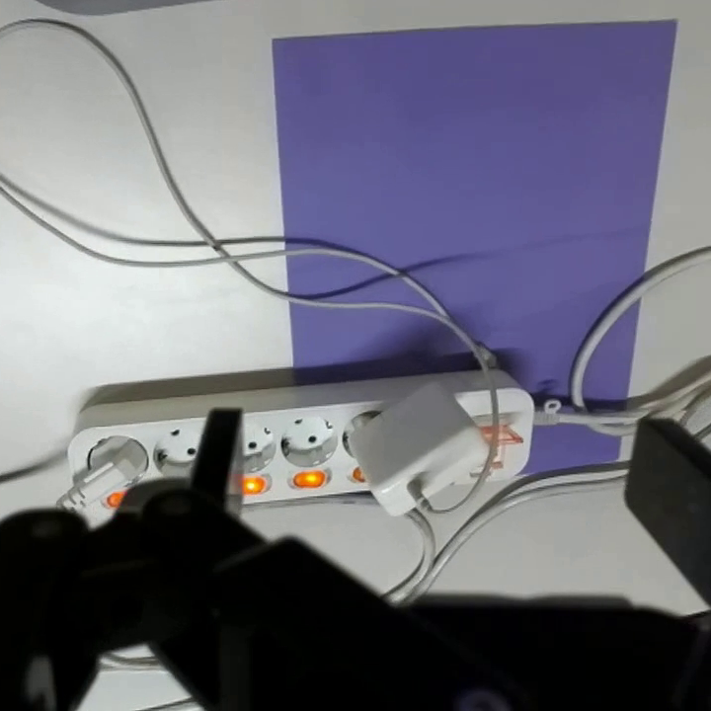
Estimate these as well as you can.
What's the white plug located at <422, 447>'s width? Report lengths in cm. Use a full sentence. The white plug located at <422, 447> has a width of 7.1 cm.
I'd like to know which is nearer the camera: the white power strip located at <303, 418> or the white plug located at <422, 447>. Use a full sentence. Checking the white power strip located at <303, 418> against the white plug located at <422, 447>, the one with less depth is the white plug.
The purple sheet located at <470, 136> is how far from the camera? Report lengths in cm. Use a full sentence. The purple sheet located at <470, 136> sits 47.1 cm from the camera.
